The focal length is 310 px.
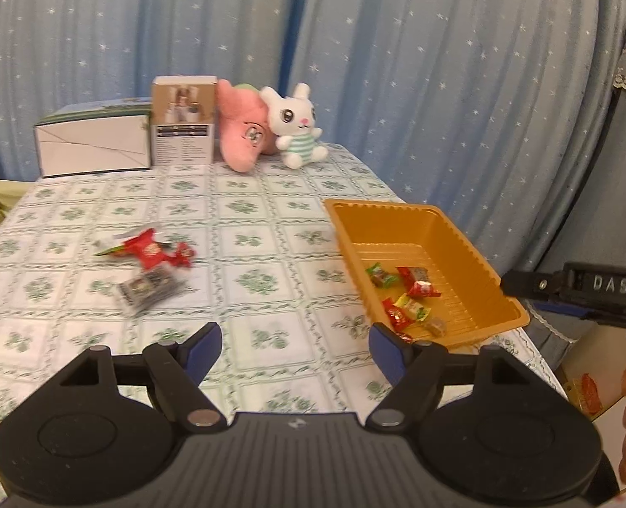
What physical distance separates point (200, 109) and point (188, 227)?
275 mm

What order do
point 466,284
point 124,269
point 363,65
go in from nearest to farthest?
point 124,269 < point 466,284 < point 363,65

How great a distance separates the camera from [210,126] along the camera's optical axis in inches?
23.02

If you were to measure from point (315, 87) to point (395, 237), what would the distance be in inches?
20.11

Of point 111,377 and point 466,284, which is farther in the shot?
point 466,284

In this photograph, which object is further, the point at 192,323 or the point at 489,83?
the point at 489,83

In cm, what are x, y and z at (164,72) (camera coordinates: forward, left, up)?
(73.6, 42.9, 53.6)

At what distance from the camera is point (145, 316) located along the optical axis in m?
0.308

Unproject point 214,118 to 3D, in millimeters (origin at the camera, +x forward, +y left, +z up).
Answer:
(608, 209, 293)

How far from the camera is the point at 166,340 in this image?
0.293 meters

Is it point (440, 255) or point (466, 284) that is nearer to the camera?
point (466, 284)

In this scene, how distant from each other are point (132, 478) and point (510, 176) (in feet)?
4.220

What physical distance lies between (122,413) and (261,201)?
1.641 feet

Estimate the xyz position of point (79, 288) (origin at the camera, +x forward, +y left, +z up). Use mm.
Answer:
(311, 289, -43)

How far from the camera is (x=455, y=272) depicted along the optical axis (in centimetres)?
44.3

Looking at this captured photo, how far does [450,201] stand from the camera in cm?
110.9

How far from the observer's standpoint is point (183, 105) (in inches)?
21.06

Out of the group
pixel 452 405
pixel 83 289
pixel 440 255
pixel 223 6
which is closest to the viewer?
pixel 452 405

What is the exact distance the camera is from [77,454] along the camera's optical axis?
38 mm

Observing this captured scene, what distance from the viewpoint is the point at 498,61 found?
746mm

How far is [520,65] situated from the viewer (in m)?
0.739

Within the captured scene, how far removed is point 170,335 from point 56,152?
1.664 ft

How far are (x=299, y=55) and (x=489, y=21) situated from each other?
2.046 feet
